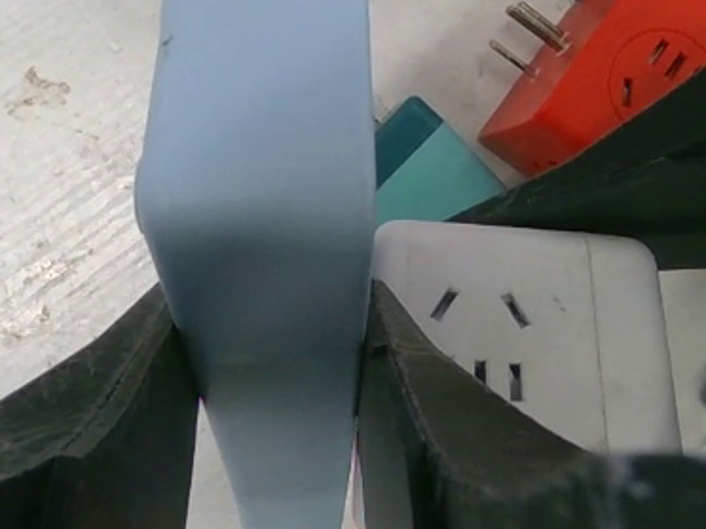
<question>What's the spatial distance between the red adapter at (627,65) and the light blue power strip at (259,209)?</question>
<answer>0.164m</answer>
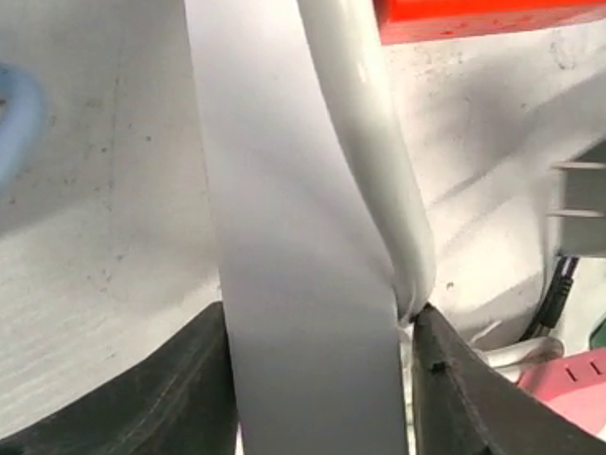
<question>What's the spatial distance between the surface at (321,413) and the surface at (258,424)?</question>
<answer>0.011m</answer>
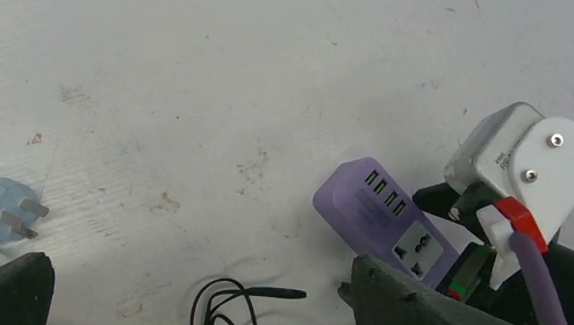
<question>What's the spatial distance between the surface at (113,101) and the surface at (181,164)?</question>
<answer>0.064m</answer>
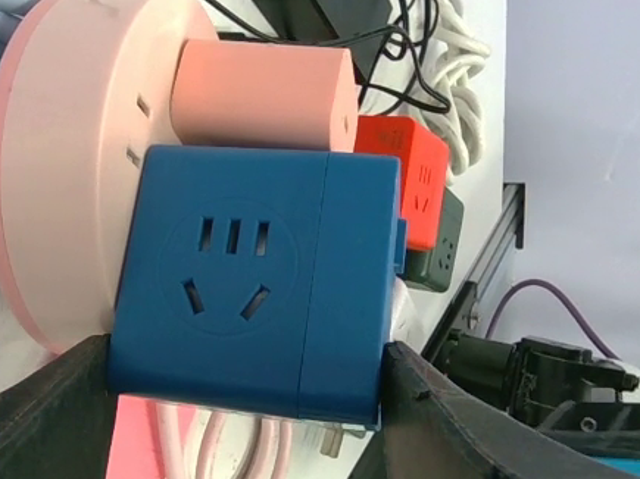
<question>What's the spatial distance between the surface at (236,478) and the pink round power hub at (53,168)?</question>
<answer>0.232m</answer>
